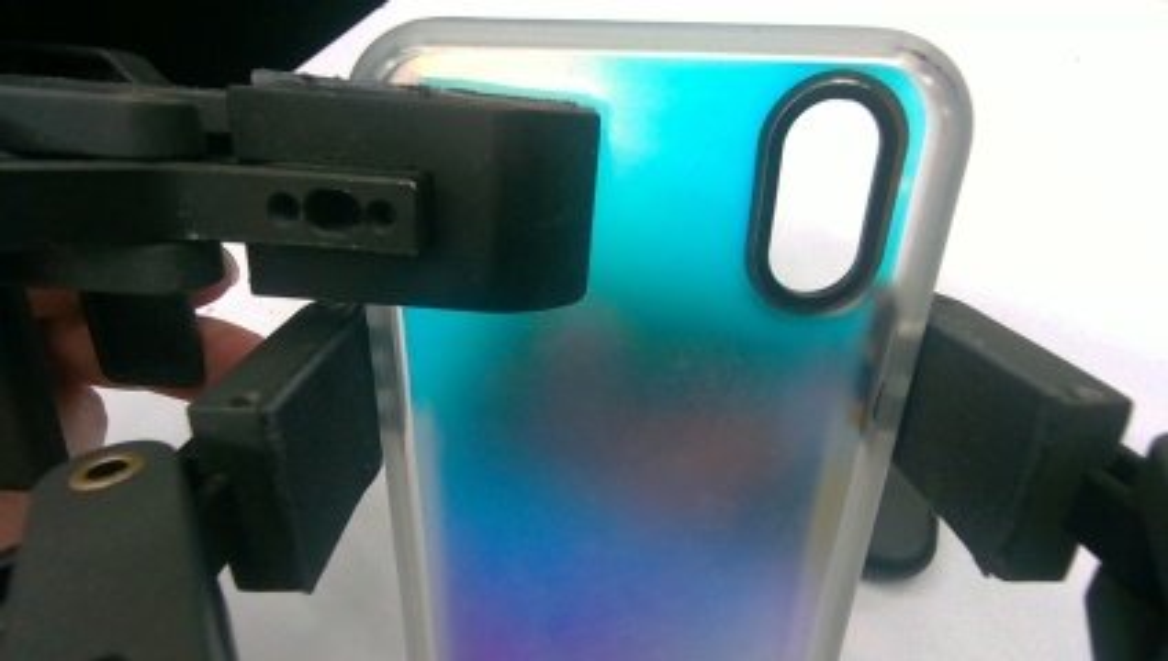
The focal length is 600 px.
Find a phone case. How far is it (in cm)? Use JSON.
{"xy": [643, 433], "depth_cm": 8.9}
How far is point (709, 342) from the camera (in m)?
0.084
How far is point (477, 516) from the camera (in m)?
0.095
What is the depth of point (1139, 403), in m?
0.176
